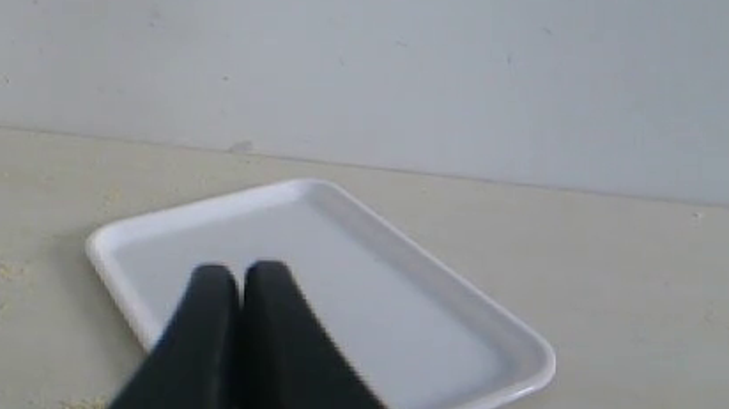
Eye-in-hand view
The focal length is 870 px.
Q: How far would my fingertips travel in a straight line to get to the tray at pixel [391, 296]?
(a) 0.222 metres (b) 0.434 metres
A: b
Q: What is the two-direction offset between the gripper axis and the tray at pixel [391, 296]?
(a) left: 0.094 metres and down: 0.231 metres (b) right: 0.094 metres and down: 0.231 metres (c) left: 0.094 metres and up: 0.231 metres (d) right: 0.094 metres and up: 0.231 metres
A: b
